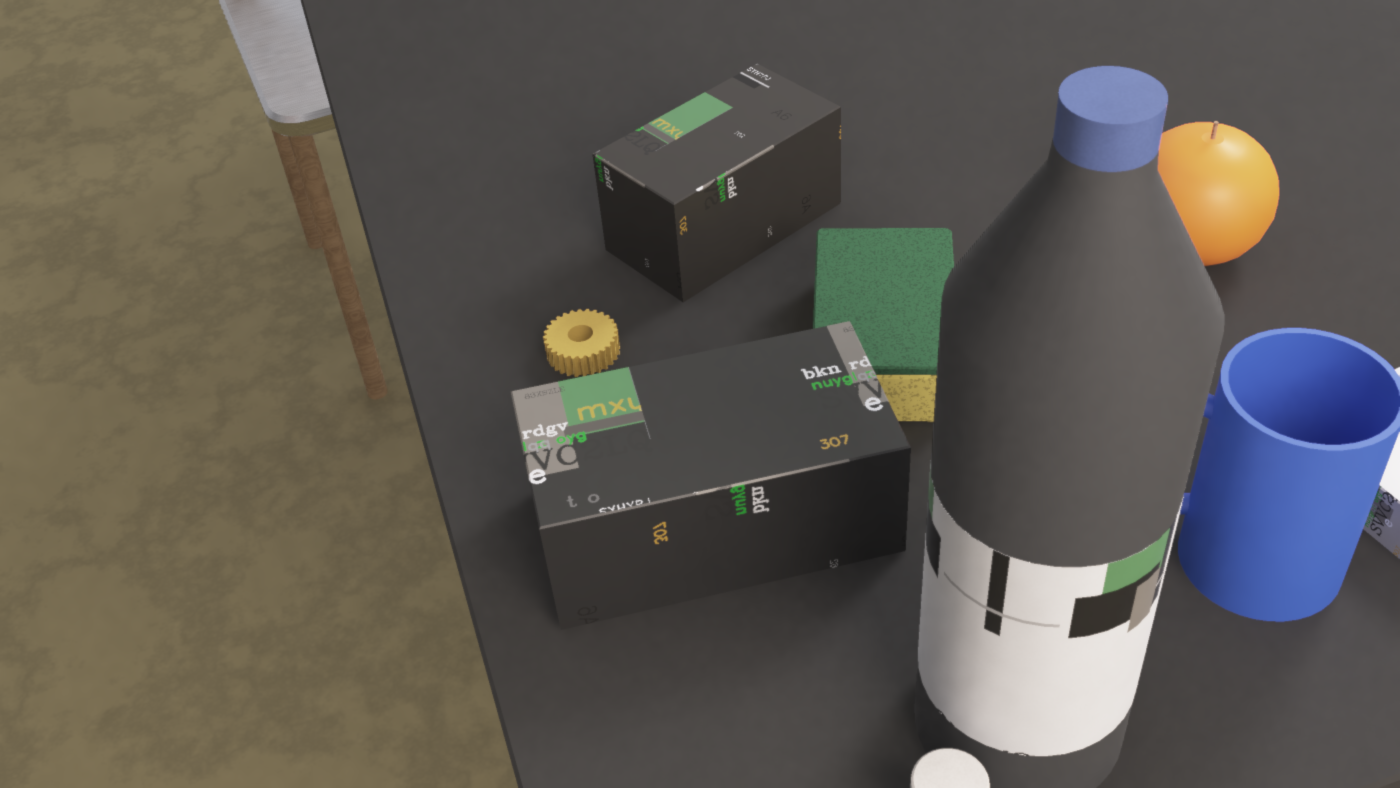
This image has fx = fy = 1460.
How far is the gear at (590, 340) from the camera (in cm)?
80.0
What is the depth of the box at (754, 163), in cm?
85.8
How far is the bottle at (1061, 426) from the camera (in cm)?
46.5
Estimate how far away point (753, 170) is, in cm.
82.3
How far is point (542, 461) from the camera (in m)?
0.654
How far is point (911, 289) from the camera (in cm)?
77.4
